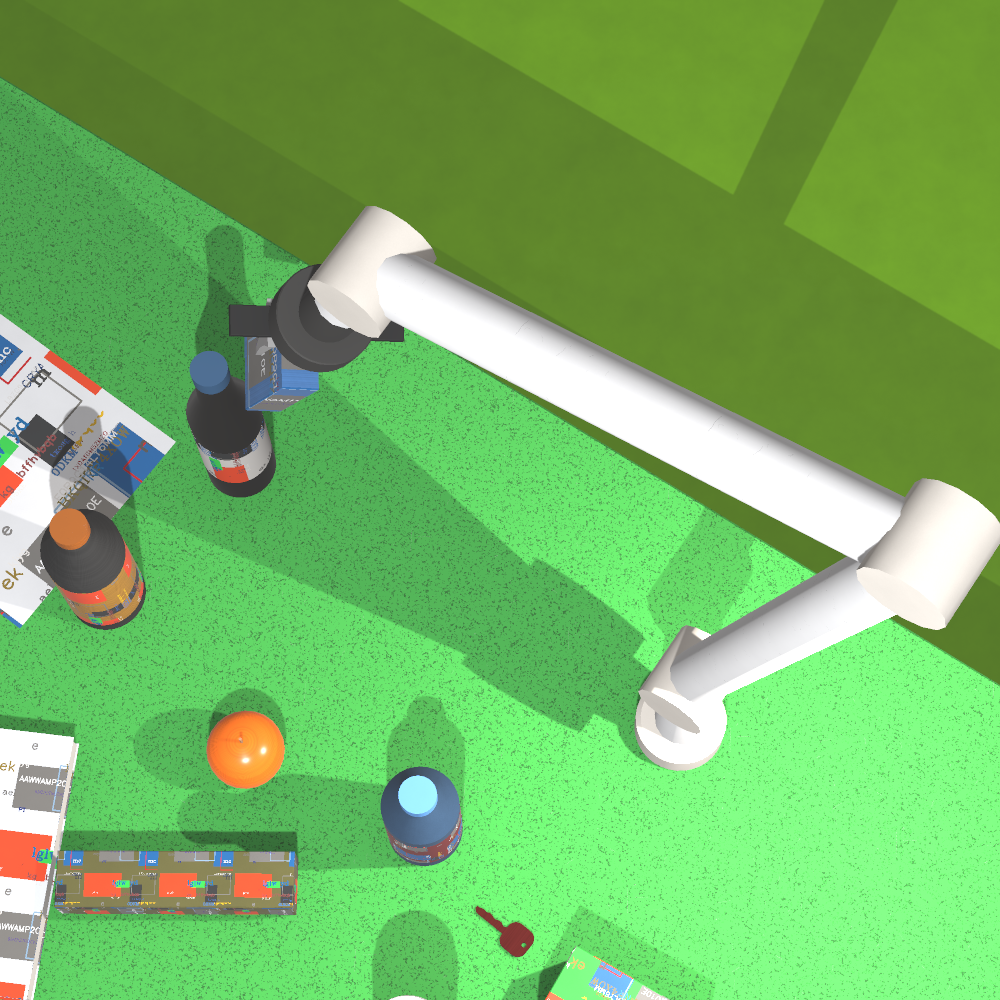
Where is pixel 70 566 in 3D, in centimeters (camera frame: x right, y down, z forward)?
(-34.1, 5.3, 196.1)

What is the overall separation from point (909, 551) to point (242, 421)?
78.9 centimetres

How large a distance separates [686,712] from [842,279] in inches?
57.04

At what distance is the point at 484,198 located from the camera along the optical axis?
128.42 inches

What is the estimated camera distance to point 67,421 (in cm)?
216.0

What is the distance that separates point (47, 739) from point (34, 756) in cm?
1.7

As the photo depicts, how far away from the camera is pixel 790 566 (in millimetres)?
2111

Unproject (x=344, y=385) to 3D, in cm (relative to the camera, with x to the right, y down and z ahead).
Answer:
(-13.6, -10.0, 216.7)

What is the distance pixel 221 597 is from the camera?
2109 mm

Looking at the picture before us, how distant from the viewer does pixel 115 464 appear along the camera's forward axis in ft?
7.043

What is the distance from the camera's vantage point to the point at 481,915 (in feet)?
6.625

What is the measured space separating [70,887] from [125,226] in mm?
601

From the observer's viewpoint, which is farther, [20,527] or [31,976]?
[20,527]

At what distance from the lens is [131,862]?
200.1cm

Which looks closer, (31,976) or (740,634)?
(740,634)

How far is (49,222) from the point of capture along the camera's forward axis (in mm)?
2219

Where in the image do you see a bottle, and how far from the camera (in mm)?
[93, 568], 1967 mm

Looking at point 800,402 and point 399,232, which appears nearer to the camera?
point 399,232
